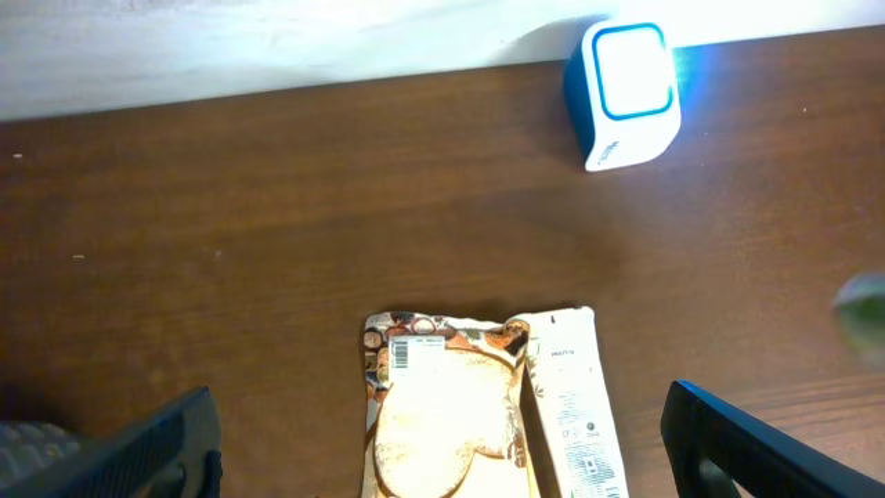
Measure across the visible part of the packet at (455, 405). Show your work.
True size: about 12.8 cm
Opposite edges: (368, 405), (517, 405)
Apparent size = 517 - 368 = 149 px
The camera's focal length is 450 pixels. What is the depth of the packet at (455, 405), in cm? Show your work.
Distance = focal length * true size / apparent size = 450 * 12.8 / 149 = 38.7 cm
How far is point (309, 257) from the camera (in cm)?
43.1
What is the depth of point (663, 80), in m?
0.424
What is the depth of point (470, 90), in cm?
49.2
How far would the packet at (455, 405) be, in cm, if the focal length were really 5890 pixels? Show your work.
Distance = focal length * true size / apparent size = 5890 * 12.8 / 149 = 506.0 cm
